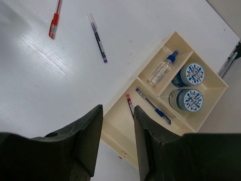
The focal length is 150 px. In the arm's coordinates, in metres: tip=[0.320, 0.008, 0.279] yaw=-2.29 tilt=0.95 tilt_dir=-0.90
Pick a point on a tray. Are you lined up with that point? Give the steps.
Tray: at (116, 128)
Where the gripper would land if lowered vertically: (98, 101)
Gap right in the image ≈ 0.052 m
Gap up in the image ≈ -0.075 m
Image right, in the arm's axes = (cos(yaw), sin(yaw)) = (cos(-2.29), sin(-2.29)) = (-0.659, -0.752)
Image up, in the arm's axes = (-sin(yaw), cos(yaw)) = (0.752, -0.659)
Move = gap right × image right + gap up × image up = 0.052 × (-0.659, -0.752) + (-0.075) × (0.752, -0.659) = (-0.091, 0.010) m
Goal = tip + move = (0.320, 0.008) + (-0.091, 0.010) = (0.229, 0.018) m
Length of the move = √((-0.091)² + 0.010²) = 0.092 m
Lined up (within 0.02 m)? 0.092 ≥ 0.02, so no
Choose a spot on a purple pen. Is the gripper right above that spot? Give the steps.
Purple pen: at (98, 38)
Where the gripper would land if lowered vertically: (98, 101)
Gap right in the image ≈ -0.003 m
Gap up in the image ≈ 0.172 m
Image right, in the arm's axes = (cos(yaw), sin(yaw)) = (cos(-2.29), sin(-2.29)) = (-0.659, -0.752)
Image up, in the arm's axes = (-sin(yaw), cos(yaw)) = (0.752, -0.659)
Move = gap right × image right + gap up × image up = -0.003 × (-0.659, -0.752) + 0.172 × (0.752, -0.659) = (0.131, -0.111) m
Goal = tip + move = (0.320, 0.008) + (0.131, -0.111) = (0.451, -0.103) m
Length of the move = √(0.131² + (-0.111)²) = 0.172 m
Lined up (within 0.02 m)? 0.172 ≥ 0.02, so no
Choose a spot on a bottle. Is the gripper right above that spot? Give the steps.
Bottle: at (161, 70)
Where the gripper would land if lowered vertically: (98, 101)
Gap right in the image ≈ 0.175 m
Gap up in the image ≈ 0.089 m
Image right, in the arm's axes = (cos(yaw), sin(yaw)) = (cos(-2.29), sin(-2.29)) = (-0.659, -0.752)
Image up, in the arm's axes = (-sin(yaw), cos(yaw)) = (0.752, -0.659)
Move = gap right × image right + gap up × image up = 0.175 × (-0.659, -0.752) + 0.089 × (0.752, -0.659) = (-0.048, -0.190) m
Goal = tip + move = (0.320, 0.008) + (-0.048, -0.190) = (0.272, -0.182) m
Length of the move = √((-0.048)² + (-0.190)²) = 0.196 m
Lined up (within 0.02 m)? 0.196 ≥ 0.02, so no
